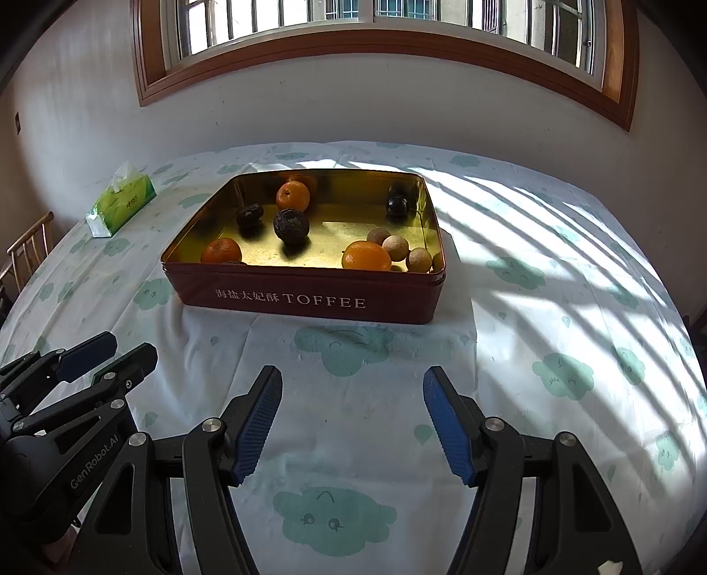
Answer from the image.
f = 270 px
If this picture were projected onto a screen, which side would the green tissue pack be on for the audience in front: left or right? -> Left.
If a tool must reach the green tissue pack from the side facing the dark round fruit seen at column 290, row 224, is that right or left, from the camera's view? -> Right.
